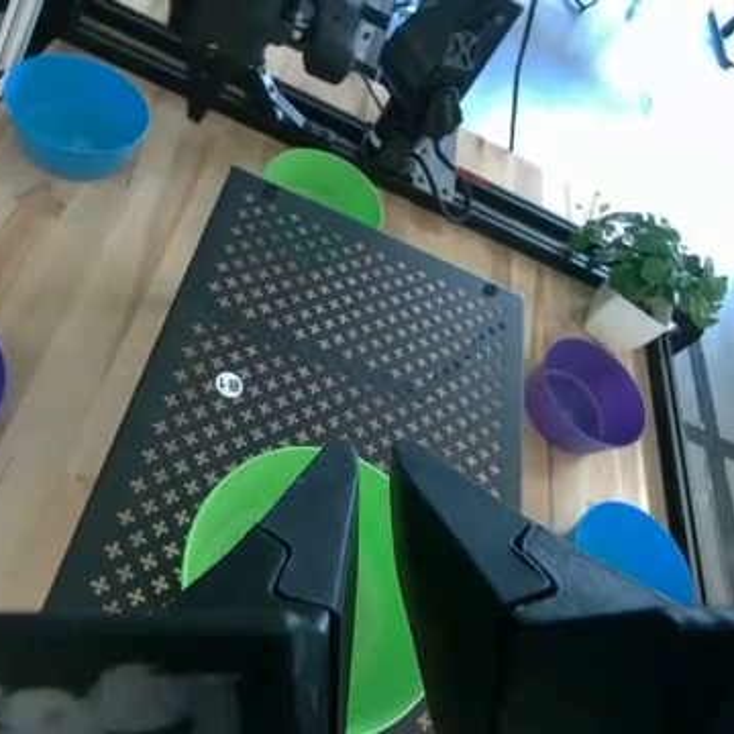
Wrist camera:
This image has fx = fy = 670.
### If you swept your gaze across the photo from one side edge to the other, which edge, left or right, should you start from to reach the blue bowl seen at (76, 109) as early as possible?
left

### Poking the blue bowl seen at (76, 109) so it moves toward the image's vertical centre line: left or right side?
left

